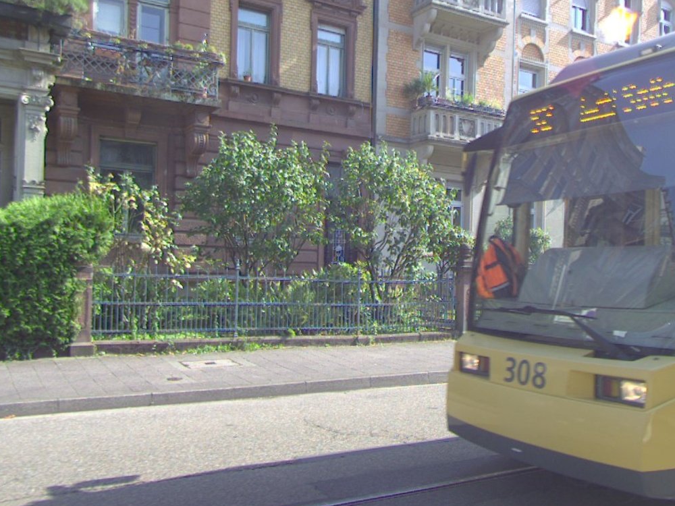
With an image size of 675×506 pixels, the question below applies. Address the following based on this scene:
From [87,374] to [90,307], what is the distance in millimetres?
1934

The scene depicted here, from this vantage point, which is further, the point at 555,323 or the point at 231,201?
the point at 231,201

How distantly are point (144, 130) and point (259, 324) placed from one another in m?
7.19

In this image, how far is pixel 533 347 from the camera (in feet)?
16.0

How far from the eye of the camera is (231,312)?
12.7 meters

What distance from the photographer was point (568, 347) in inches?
179

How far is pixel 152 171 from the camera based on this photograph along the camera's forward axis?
642 inches

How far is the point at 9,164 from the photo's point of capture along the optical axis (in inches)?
509

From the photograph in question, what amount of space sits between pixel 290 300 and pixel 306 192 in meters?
3.38

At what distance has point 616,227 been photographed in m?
6.04

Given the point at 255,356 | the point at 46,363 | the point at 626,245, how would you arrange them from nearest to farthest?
the point at 626,245
the point at 46,363
the point at 255,356

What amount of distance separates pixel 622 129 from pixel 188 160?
12905mm

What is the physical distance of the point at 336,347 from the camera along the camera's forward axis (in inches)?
450

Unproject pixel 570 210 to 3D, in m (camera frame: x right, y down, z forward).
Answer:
(1.96, -0.34, 5.62)

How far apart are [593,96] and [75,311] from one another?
24.7ft

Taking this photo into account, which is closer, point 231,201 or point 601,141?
point 601,141

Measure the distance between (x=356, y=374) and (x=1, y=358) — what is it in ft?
15.9

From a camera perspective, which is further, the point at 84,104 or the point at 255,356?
the point at 84,104

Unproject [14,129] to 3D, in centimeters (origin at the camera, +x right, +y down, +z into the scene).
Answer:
(-627, -230, 1294)

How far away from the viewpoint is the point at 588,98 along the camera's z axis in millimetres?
5330

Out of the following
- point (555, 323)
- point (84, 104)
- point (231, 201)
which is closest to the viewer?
point (555, 323)

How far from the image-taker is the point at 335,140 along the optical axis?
1890cm

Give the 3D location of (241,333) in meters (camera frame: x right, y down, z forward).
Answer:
(-1.61, 1.30, 11.13)
